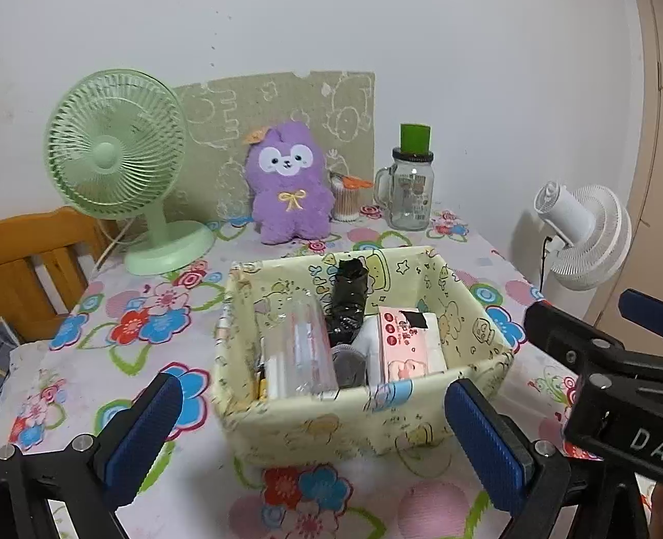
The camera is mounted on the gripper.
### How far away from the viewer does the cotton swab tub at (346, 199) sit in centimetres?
I'd say 56.5 cm.

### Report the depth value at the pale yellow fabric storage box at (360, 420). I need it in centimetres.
It's 17.2 cm away.

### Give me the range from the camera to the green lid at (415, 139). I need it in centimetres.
Estimated at 47.8 cm.

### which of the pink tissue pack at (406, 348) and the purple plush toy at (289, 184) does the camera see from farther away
the purple plush toy

